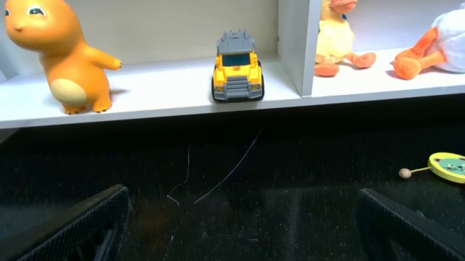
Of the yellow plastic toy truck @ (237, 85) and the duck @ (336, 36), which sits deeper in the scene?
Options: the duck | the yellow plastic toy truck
the duck
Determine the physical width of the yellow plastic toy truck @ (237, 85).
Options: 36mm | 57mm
57mm
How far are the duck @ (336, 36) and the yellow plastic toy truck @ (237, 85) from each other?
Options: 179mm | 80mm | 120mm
179mm
